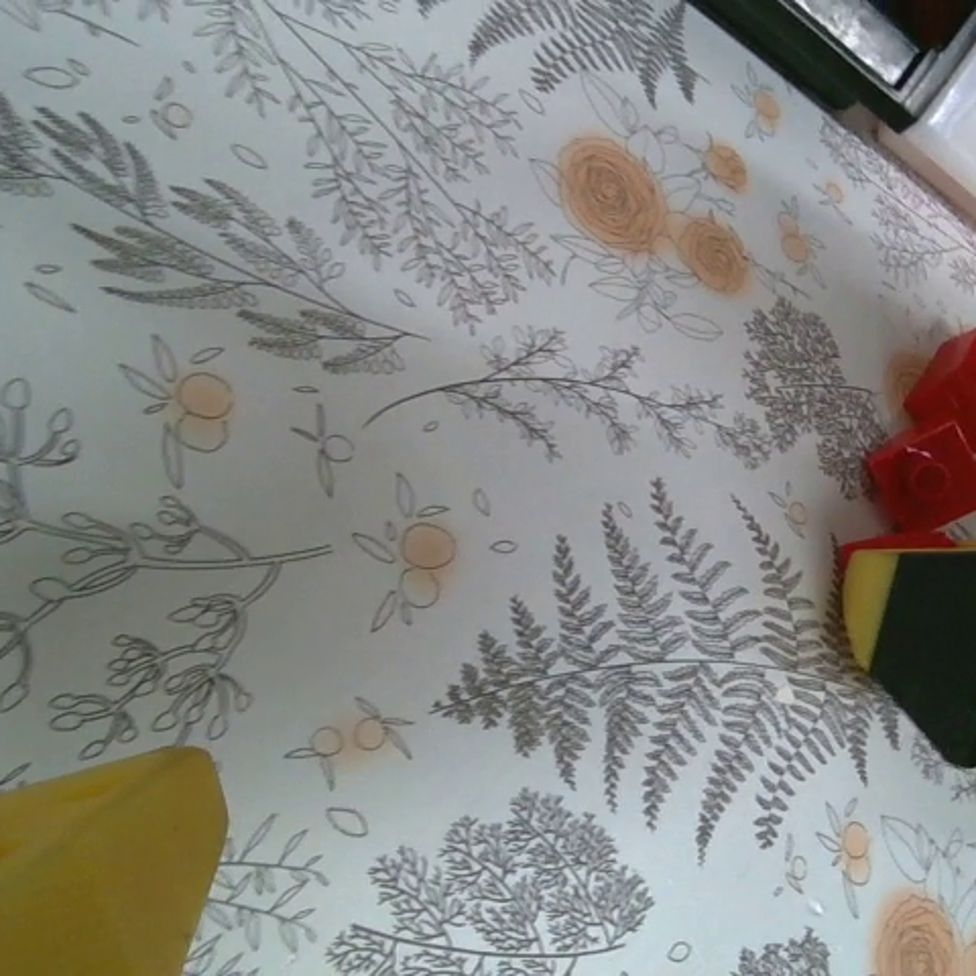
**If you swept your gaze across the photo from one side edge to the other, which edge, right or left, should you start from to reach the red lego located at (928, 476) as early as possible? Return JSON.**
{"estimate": "right"}

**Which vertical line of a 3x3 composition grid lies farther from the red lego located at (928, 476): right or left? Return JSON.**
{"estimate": "left"}

